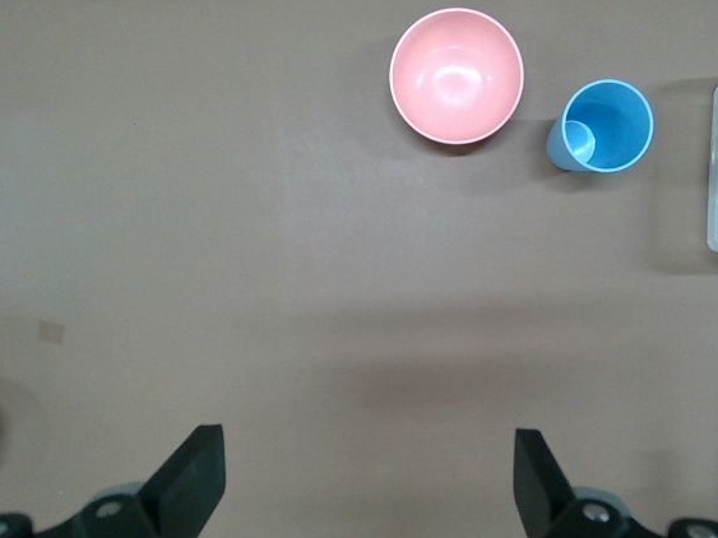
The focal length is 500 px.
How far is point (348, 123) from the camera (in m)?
0.548
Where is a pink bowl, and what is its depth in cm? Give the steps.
Pixel: (455, 73)
Opposite edges: (409, 123), (504, 28)
Size in the image = √((504 − 409)² + (123 − 28)²) = 134 px
Real size ≈ 13.5 cm
Depth = focal length × real size / size in the image = 500 × 13.5 / 134 = 50.4 cm
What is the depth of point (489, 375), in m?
0.564
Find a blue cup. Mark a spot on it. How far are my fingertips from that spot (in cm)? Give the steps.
Where the fingertips would meet: pixel (373, 439), depth ≈ 16.4 cm
Blue cup: pixel (602, 130), depth ≈ 52.3 cm
Ahead = object depth − fingertip depth = 52.3 − 16.4 = 35.9 cm
Right of the fingertips ≈ 22.0 cm
Down from the fingertips ≈ -19.7 cm
Distance = √(ahead² + right² + down²) = √(35.9² + 22.0² + (-19.7)²) = 46.5 cm
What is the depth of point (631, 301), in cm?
55.8
